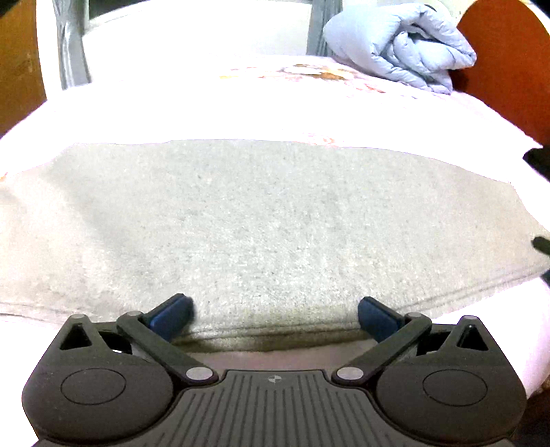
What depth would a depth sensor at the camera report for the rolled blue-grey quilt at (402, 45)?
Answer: About 23.2 in
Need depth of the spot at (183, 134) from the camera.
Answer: About 11.7 in
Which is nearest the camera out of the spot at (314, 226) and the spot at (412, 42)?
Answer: The spot at (314, 226)
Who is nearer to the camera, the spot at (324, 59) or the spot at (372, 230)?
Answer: The spot at (372, 230)
